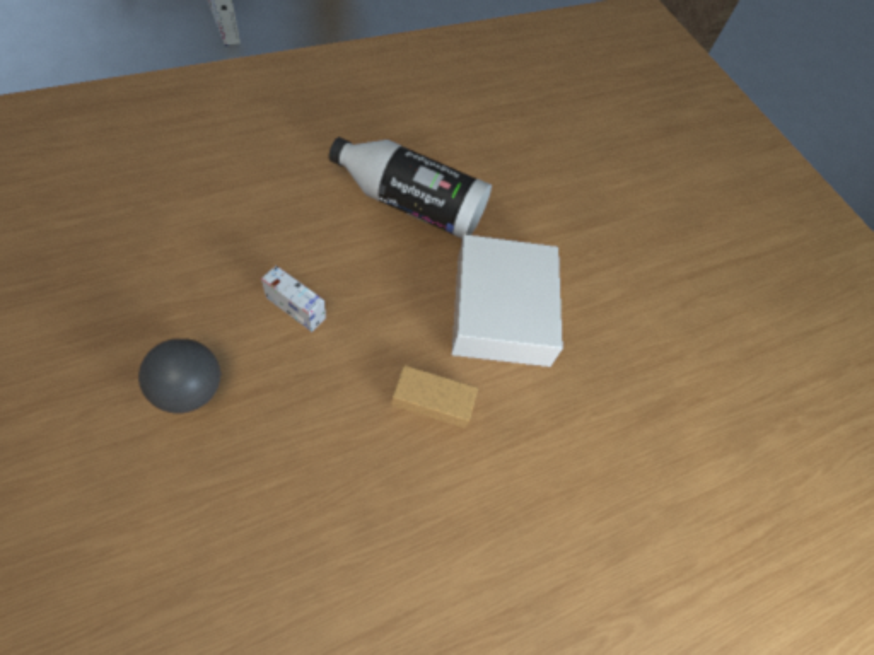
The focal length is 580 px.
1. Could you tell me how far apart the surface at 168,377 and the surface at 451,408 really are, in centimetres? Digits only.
24.6
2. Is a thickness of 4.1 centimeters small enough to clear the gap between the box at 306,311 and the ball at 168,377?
Yes.
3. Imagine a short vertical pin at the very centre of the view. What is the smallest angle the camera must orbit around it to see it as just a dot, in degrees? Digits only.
30
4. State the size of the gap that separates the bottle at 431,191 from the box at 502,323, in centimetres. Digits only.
0.9
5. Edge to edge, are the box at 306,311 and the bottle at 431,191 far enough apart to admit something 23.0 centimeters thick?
No.
